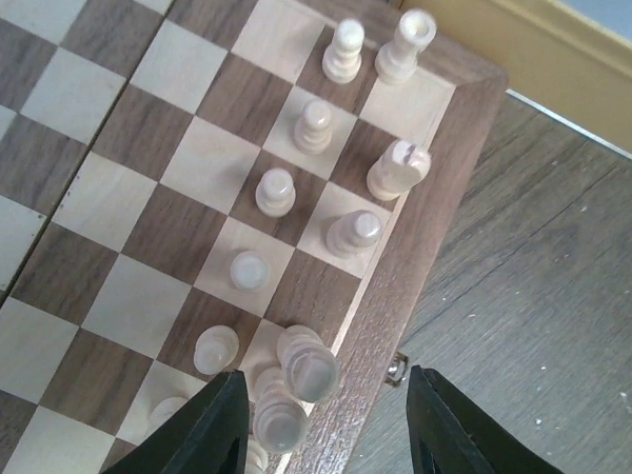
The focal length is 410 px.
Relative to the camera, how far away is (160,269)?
15.9 cm

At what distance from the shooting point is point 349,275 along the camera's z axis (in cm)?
16.8

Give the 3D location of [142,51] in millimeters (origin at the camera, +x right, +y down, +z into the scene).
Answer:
(-69, -74, 167)

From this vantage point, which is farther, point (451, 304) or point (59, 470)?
point (451, 304)

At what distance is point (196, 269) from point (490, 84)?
150 mm

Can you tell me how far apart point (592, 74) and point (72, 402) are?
0.814 feet

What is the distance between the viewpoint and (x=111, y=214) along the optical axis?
0.522ft

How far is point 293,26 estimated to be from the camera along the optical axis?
0.573 feet

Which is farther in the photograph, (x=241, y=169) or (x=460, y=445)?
(x=241, y=169)

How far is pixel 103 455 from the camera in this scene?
15.1 cm

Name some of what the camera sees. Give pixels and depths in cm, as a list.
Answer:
- board (122, 189): 16.1 cm

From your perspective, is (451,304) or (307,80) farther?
(451,304)

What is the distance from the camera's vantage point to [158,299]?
0.519 feet

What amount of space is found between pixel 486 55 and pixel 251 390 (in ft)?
0.599

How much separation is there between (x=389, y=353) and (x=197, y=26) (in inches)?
6.09

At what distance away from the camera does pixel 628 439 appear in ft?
0.650

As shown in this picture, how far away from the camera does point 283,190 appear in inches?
5.54

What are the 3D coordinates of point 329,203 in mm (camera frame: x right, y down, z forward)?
(5, -14, 170)
